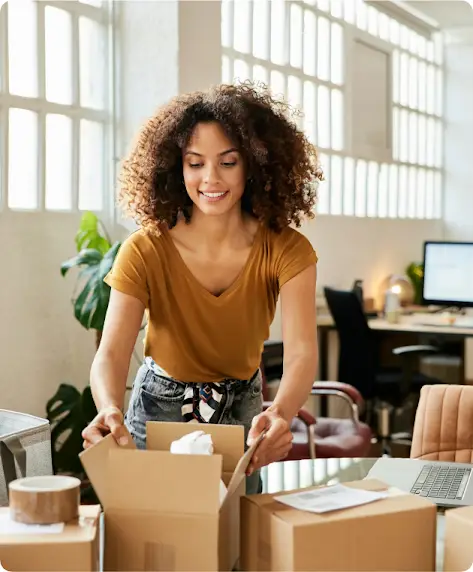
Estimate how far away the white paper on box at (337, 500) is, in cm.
137.0
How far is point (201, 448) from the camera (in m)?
1.392
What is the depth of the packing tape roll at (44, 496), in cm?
128.2
